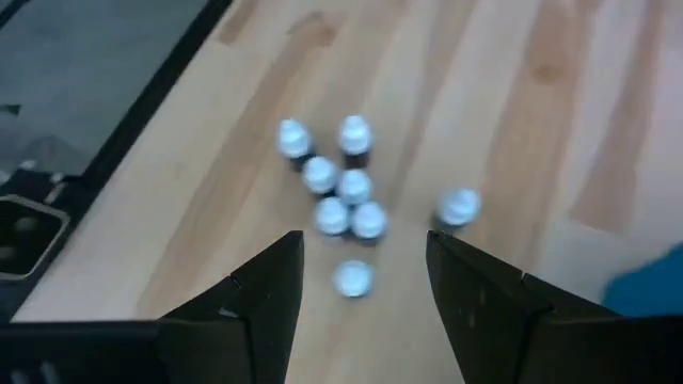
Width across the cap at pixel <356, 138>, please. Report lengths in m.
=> approx. 0.018 metres
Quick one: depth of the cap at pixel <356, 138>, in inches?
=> approx. 7.5 inches
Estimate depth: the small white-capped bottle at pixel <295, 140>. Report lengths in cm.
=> approx. 19.4 centimetres
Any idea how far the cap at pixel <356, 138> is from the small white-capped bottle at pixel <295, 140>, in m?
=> approx. 0.035 metres
